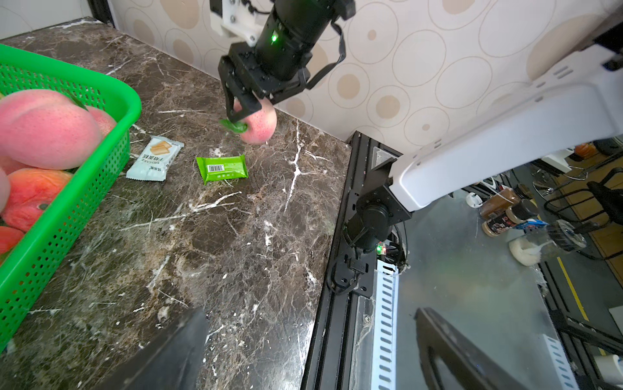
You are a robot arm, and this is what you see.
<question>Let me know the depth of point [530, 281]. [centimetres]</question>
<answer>51.2 centimetres</answer>
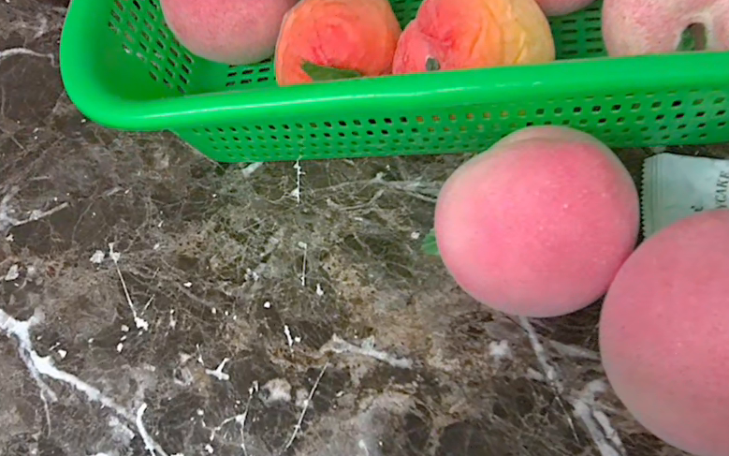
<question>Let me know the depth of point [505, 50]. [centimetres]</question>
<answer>28.4 centimetres</answer>
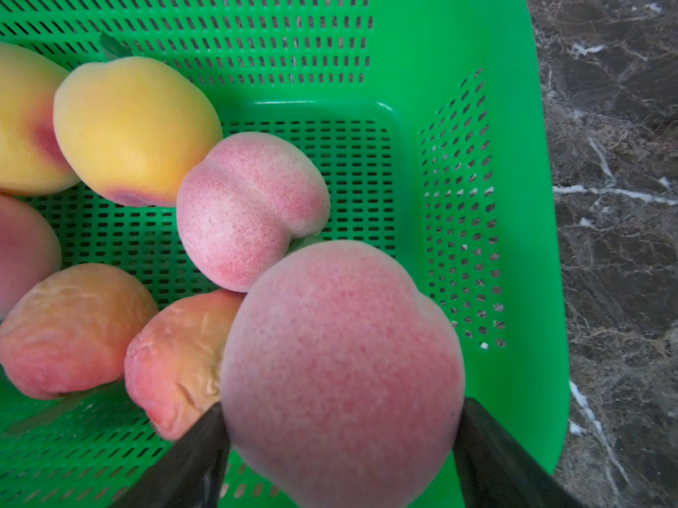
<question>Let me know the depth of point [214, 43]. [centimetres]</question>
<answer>18.3 centimetres</answer>
